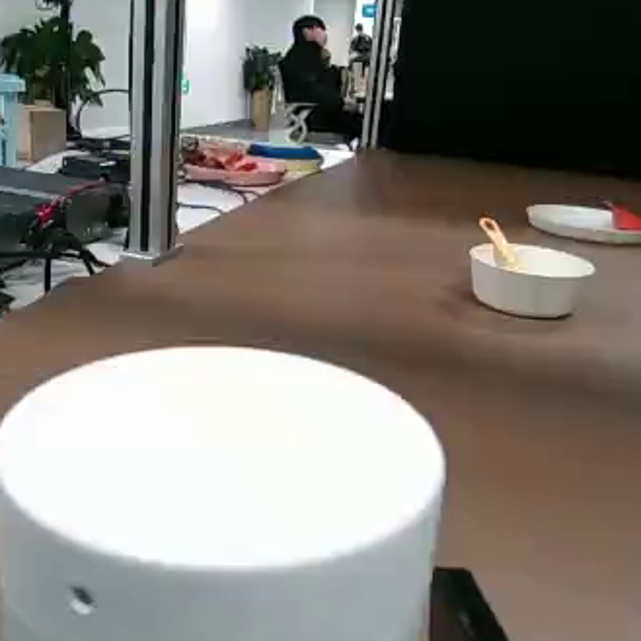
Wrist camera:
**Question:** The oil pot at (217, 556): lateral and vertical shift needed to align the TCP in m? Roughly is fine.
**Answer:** right 0.01 meters, then up 0.04 meters

